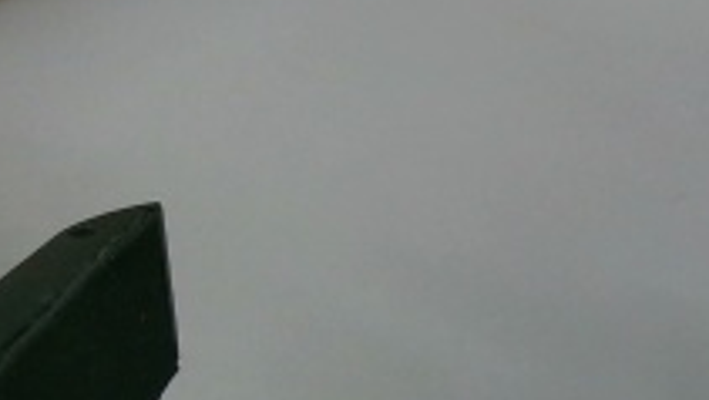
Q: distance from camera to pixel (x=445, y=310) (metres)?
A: About 0.193 metres.
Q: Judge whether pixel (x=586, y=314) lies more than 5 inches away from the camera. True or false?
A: True.
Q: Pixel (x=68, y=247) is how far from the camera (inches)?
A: About 3.5 inches.
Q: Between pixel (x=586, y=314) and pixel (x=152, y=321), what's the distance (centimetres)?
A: About 12.7 centimetres.
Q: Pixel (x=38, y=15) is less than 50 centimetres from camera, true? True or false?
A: True.
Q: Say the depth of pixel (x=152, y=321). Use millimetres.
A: About 95 millimetres.
